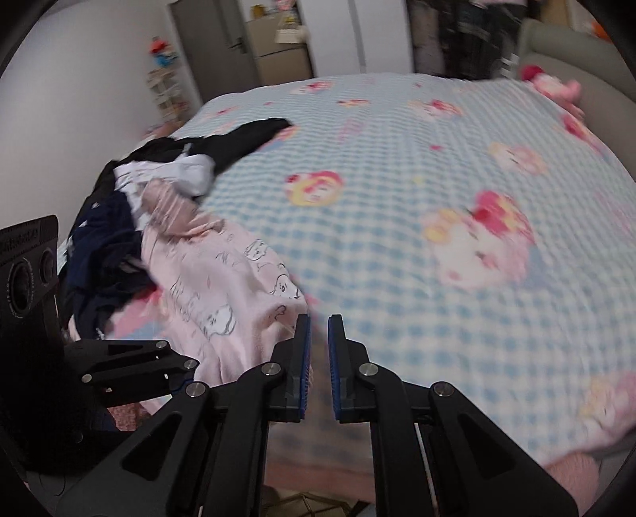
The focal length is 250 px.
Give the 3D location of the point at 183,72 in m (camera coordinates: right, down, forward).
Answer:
(-1.535, -2.159, 1.904)

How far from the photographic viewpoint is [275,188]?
1.488 feet

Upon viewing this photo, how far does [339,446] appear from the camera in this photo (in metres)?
0.176

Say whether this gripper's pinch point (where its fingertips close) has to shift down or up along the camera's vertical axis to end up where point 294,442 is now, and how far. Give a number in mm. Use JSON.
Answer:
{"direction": "down", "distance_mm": 140}

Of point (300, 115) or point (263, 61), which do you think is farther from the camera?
point (263, 61)

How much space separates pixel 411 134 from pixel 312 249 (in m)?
0.433

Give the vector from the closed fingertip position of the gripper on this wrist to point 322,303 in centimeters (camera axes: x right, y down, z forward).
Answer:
(0.6, 1.4, 13.7)

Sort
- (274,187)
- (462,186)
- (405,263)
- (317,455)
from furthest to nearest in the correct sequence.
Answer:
1. (274,187)
2. (462,186)
3. (405,263)
4. (317,455)

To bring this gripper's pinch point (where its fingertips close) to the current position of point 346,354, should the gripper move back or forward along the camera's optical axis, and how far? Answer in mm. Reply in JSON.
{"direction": "back", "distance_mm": 48}

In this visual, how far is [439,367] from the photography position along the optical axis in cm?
19.1

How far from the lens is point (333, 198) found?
0.385 meters

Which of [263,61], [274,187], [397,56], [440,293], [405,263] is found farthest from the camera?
[263,61]

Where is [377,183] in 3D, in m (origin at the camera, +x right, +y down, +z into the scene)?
(0.107, -0.130, 0.401)

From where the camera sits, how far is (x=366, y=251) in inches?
11.91

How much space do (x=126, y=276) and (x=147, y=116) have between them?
2426mm

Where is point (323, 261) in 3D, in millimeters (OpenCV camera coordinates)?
(10, 5, 304)

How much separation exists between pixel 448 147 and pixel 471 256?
0.338m

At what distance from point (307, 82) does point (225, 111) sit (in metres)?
0.453

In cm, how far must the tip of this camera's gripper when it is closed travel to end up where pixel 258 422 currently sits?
8.1

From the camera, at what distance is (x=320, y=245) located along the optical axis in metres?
0.322

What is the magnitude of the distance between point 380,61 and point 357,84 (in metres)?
0.932

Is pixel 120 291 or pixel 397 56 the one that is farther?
pixel 397 56

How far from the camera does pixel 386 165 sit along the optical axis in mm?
444

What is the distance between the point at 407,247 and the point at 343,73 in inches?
76.29

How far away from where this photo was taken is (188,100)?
206.2 cm

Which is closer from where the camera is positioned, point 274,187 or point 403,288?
point 403,288

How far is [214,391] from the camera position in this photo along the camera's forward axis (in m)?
0.062
